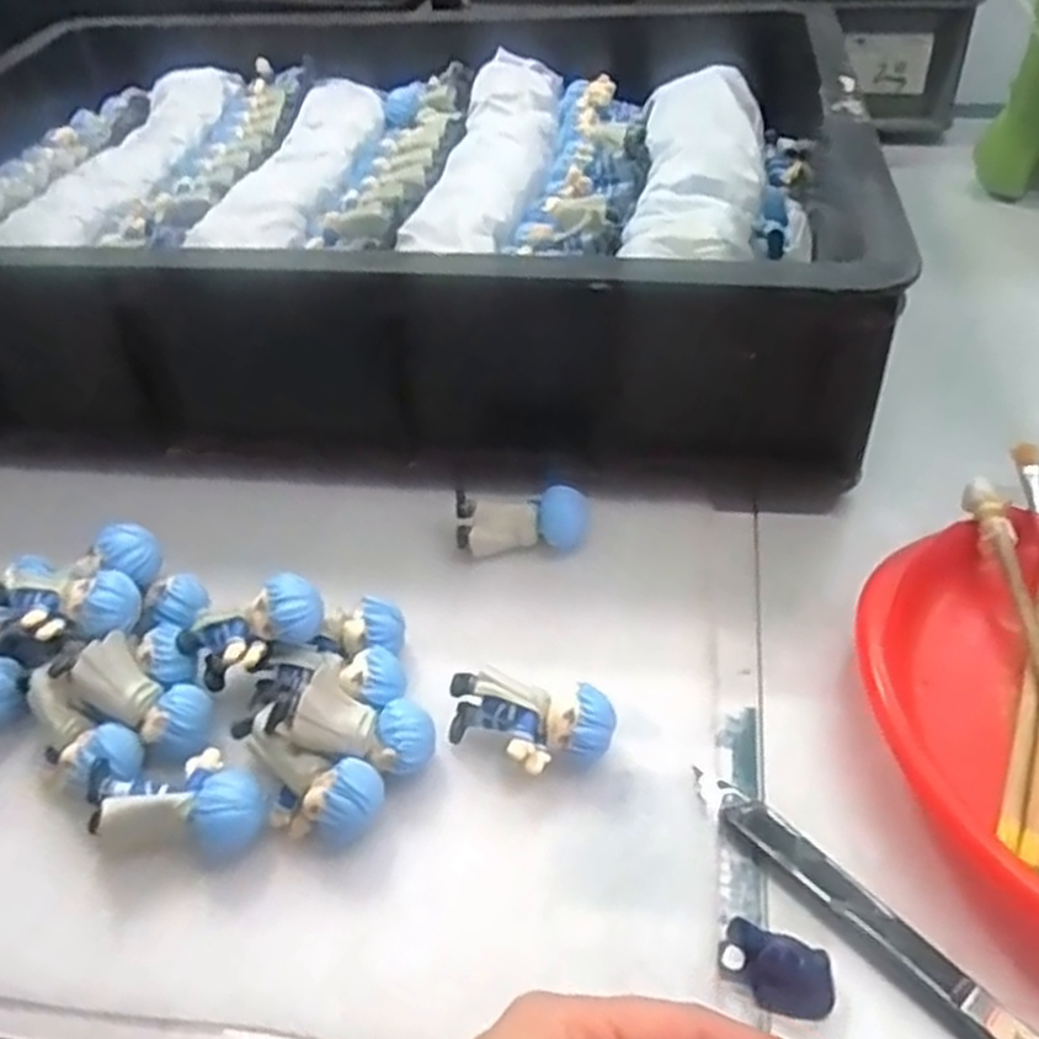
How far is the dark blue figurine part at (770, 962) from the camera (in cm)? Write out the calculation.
Edge pixels: (718, 951), (835, 995)
Physical size: about 3.9 cm
Apparent size = sqrt((835 - 718)^2 + (995 - 951)^2) = 125 px
Focal length: about 930 px
Distance from the camera = focal length * physical size / apparent size = 930 * 3.9 / 125 = 29.0 cm
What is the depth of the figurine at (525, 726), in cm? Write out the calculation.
Edge pixels: (449, 691), (616, 718)
Physical size: about 6.5 cm
Apparent size = sqrt((616 - 449)^2 + (718 - 691)^2) = 169 px
Distance from the camera = focal length * physical size / apparent size = 930 * 6.5 / 169 = 35.8 cm
